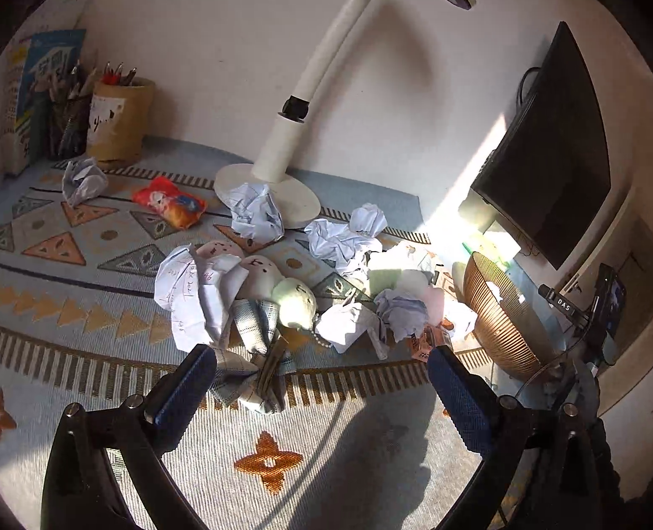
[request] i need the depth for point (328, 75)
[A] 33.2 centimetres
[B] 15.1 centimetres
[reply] [A] 33.2 centimetres
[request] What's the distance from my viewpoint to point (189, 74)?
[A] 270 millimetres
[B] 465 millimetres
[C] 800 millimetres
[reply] [A] 270 millimetres
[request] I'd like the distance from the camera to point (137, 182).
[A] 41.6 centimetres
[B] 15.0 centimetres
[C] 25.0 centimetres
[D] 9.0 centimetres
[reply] [C] 25.0 centimetres
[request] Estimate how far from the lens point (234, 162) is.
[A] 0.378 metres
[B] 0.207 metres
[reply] [A] 0.378 metres
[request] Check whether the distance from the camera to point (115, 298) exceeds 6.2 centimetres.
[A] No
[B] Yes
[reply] [B] Yes
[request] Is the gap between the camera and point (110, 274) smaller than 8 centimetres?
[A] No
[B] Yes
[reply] [A] No
